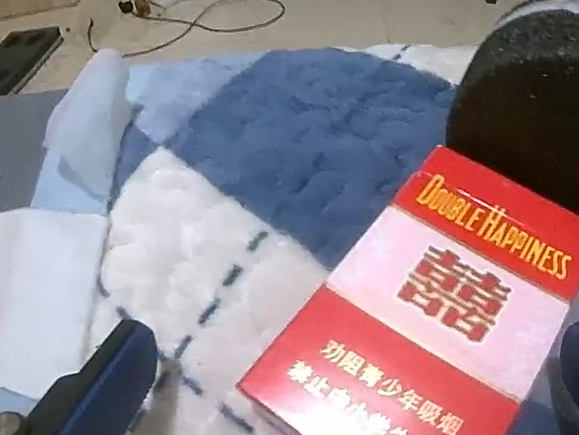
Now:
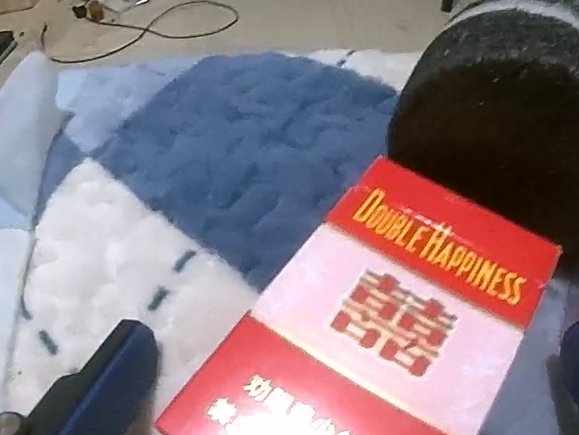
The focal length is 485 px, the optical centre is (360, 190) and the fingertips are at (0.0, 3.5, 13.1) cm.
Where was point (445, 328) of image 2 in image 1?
[500, 299]
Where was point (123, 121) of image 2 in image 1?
[193, 112]
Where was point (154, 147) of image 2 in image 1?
[224, 137]
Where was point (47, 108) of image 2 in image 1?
[118, 101]
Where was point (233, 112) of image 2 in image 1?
[299, 104]
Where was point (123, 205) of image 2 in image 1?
[197, 191]
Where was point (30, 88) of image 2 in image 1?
[102, 82]
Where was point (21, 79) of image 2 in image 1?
[92, 73]
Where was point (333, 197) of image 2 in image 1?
[397, 183]
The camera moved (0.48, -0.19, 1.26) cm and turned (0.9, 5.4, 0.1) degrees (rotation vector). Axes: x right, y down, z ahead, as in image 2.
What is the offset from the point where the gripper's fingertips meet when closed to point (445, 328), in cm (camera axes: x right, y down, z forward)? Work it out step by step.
Same point in image 1: (500, 299)
Lens distortion: small
With the camera's turn undone = (500, 299) rotated by (-0.9, -5.4, -0.1) degrees = (452, 304)
Shift in y = 304 - 328 = -24 px
Pixels from centre = 304 - 190 = 114 px
Depth = (focal length * move down - pixels from centre * move ahead) / shift = (485 * (-0.19) - 114 * 1.26) / (-24) = (-92.15 - 143.64) / (-24) = -235.79 / (-24) = 9.8 cm
Right of the camera = (x - centre x) * depth / focal length = (445 - 360) * 9.8 / 485 = 1.7 cm
Down from the camera = (y - centre y) * depth / focal length = (328 - 190) * 9.8 / 485 = 2.8 cm
From the fingertips = (right, down, depth) - fingertips = (1.7, 2.8, 9.8) - (0.0, 3.5, 13.1) = (1.7, -0.7, -3.3) cm
Would the fingertips close on that exact spot? maybe
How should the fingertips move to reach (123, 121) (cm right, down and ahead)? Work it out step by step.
Same point in image 1: (193, 112)
Lens distortion: too large to triangulate
Depth: about 16.7 cm
Right of the camera: about -9.0 cm
Down from the camera: about -2.6 cm
From the fingertips = (right, down, depth) - fingertips = (-9.0, -2.6, 16.7) - (0.0, 3.5, 13.1) = (-9.0, -6.1, 3.6) cm
Would the fingertips close on that exact spot? no
